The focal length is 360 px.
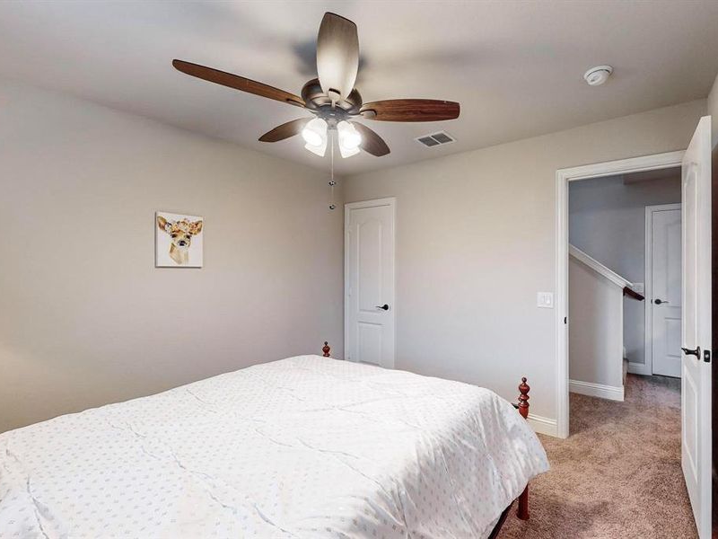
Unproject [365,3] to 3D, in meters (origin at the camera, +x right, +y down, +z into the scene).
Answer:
(0.03, -1.11, 1.51)

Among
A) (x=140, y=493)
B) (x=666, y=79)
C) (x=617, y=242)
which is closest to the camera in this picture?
(x=140, y=493)

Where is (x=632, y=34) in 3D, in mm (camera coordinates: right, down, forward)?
(1276, -1095, 1663)

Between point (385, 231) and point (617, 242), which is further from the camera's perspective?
point (617, 242)

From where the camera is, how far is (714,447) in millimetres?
2127

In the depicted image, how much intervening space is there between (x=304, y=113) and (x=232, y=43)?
756mm

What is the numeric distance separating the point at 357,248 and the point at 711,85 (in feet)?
9.96

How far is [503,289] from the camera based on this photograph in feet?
10.2

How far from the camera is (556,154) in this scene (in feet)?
9.32

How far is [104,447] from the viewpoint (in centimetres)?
127

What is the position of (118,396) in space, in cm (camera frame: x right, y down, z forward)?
(-166, 87, 252)

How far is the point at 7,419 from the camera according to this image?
82.9 inches

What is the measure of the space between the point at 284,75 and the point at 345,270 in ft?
8.06

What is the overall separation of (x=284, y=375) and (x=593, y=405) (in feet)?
10.1

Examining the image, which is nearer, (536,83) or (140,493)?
(140,493)

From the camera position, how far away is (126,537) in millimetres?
868

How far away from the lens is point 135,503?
0.98 m

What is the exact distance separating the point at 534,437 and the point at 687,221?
1553 mm

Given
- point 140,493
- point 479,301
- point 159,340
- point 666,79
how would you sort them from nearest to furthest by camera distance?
point 140,493 → point 666,79 → point 159,340 → point 479,301

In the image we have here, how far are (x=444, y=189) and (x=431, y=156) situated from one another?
1.09 ft

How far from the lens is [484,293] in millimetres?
3225

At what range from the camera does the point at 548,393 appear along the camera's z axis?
9.46 feet

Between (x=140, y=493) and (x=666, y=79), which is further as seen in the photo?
(x=666, y=79)
